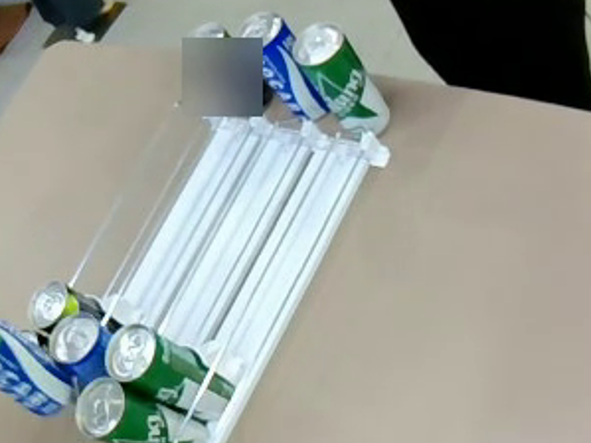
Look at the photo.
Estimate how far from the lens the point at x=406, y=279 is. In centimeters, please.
65.3
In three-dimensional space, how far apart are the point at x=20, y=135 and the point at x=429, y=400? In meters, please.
0.792
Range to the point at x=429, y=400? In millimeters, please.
588
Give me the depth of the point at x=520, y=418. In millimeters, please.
546
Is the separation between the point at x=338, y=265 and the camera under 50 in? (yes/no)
yes
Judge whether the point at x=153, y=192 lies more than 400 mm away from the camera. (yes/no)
yes
